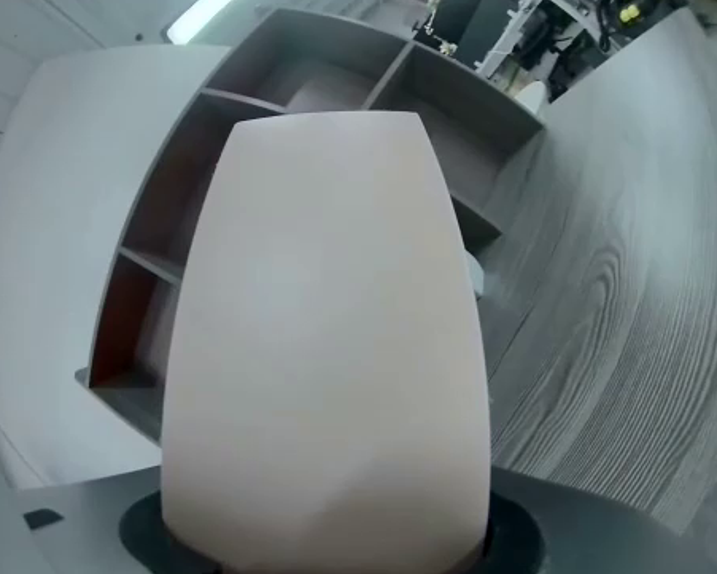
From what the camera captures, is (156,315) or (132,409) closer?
(132,409)

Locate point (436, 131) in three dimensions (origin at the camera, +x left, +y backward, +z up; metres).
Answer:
(-0.165, -0.467, 0.323)

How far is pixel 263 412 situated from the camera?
0.172 ft

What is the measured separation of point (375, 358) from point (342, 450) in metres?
0.025

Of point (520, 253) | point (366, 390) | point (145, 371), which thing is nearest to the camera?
point (366, 390)

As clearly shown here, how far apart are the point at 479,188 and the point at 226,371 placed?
55.2 centimetres

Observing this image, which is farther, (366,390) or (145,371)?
(145,371)

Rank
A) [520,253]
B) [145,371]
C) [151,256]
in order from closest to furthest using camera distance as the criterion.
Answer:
[520,253] → [151,256] → [145,371]

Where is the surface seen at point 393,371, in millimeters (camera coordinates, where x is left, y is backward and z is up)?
(-9, -60, -21)

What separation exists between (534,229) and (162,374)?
2.430ft

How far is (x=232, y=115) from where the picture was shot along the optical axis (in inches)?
14.45

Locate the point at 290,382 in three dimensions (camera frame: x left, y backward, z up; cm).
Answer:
(1.7, -5.6, -2.4)

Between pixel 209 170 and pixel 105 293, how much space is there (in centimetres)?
31.8

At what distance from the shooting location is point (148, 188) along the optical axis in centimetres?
31.3

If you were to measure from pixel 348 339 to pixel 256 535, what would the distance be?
0.059 metres

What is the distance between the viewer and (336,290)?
68mm

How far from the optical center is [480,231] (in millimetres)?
370

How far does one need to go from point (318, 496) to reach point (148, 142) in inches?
29.82

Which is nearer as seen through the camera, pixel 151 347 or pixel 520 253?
pixel 520 253

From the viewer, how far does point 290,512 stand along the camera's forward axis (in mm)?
42

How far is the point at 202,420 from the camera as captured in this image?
1.96 inches

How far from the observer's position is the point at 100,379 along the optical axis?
1.010ft

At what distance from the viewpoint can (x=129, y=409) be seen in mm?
310
